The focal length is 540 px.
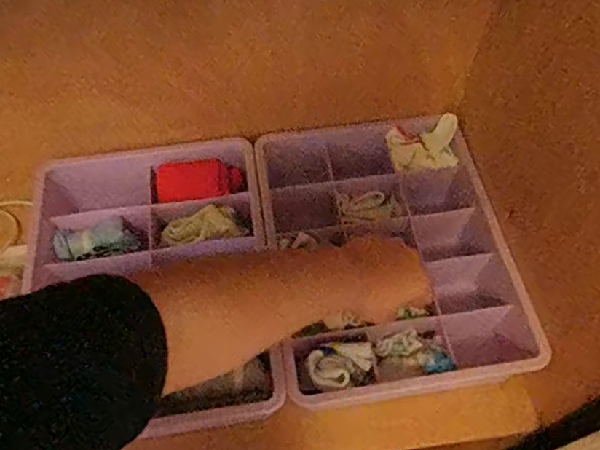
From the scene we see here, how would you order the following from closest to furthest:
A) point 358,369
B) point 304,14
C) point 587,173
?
point 358,369
point 587,173
point 304,14

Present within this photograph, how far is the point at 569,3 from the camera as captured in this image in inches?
21.53

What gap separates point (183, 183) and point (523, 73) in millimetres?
398

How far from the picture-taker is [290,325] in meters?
0.513

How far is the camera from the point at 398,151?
2.030 ft

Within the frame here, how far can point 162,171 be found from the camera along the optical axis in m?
0.612

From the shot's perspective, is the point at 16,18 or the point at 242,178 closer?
the point at 16,18

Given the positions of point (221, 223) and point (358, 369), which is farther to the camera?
point (221, 223)

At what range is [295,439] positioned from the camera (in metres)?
0.533

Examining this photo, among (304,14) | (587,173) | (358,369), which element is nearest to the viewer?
(358,369)

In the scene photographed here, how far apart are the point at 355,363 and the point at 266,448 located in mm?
129

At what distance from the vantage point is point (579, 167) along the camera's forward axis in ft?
1.902

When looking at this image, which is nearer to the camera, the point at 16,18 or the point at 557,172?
the point at 16,18

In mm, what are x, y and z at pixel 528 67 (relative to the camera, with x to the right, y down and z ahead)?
(250, -172, 590)

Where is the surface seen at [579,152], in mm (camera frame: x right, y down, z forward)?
(300, -78, 581)

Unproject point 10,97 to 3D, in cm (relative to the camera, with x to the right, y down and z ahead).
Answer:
(-31.3, -13.8, 58.5)

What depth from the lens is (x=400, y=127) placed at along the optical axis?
62.8cm

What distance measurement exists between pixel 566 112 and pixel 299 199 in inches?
11.92

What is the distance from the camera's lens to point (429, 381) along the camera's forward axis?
0.472m

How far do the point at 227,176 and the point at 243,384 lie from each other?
0.234 meters

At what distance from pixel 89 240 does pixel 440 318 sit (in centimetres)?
37.7

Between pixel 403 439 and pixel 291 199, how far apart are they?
0.269m

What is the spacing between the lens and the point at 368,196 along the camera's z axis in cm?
60.8
